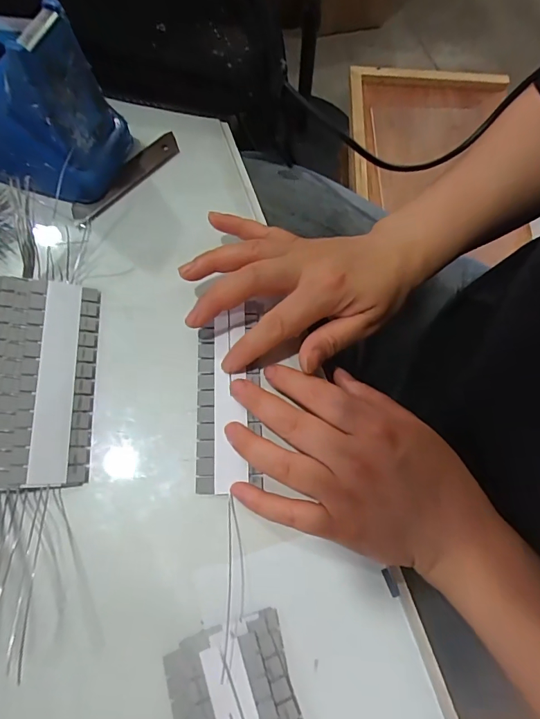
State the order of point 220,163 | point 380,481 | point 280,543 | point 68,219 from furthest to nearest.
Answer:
point 220,163 > point 68,219 > point 280,543 > point 380,481

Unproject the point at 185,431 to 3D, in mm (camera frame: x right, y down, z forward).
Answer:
(-52, 45, 269)

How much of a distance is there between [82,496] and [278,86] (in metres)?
0.313

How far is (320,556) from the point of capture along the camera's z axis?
253mm

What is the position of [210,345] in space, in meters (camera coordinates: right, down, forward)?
(-0.040, -0.009, 0.288)

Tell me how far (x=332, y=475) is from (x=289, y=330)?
0.088m

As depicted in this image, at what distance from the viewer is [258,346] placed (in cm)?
26.9

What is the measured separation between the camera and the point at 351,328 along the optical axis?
0.891 feet

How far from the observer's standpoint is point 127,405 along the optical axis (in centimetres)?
27.2

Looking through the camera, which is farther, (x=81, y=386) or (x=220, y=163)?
(x=220, y=163)

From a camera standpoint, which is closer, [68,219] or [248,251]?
[248,251]

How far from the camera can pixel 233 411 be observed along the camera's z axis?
10.77 inches

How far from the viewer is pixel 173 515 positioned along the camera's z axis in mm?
257

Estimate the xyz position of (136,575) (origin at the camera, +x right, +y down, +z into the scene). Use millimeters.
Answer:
(-75, 123, 247)

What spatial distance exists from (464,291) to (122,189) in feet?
1.062

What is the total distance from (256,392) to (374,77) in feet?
2.596

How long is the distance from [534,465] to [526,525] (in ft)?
0.159

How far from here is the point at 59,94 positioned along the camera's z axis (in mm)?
259

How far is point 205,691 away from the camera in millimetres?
218

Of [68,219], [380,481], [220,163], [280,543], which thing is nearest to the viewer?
[380,481]

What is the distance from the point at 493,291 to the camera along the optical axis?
1.349 feet

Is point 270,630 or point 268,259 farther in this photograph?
point 268,259

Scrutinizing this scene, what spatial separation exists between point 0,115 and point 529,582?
1.352ft
